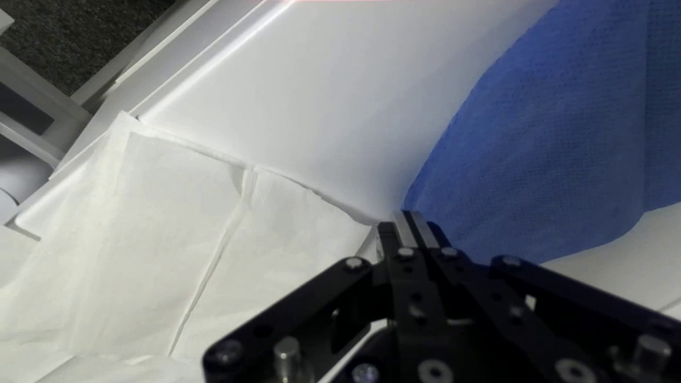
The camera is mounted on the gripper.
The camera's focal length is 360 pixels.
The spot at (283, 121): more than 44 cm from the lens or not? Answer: no
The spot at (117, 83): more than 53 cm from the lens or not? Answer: no
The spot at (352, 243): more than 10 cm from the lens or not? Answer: yes
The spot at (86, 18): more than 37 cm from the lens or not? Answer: yes
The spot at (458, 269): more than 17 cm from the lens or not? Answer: no
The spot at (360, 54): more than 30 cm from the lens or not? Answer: no
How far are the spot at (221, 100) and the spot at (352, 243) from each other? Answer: around 11.6 cm
